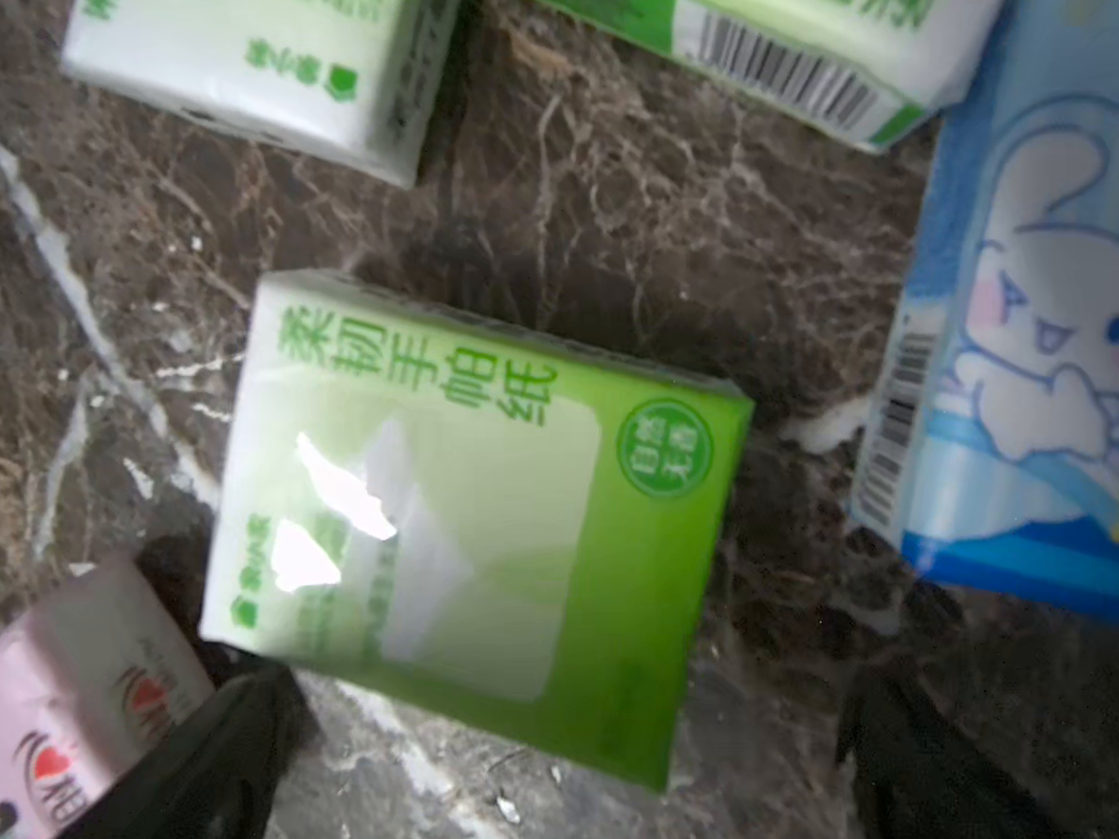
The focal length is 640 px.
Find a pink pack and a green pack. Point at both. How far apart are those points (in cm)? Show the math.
Pink pack: pixel (10, 747), depth ≈ 10.3 cm
Green pack: pixel (479, 478), depth ≈ 8.9 cm
Difference across the image ≈ 8.9 cm
Depth difference = 10.3 - 8.9 = 1.4 cm
Total distance = √(difference across the image² + depth difference²) = √(8.9² + 1.4²) = 9.0 cm
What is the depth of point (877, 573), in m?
0.107
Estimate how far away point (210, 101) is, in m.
0.093
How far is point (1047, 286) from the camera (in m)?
0.076
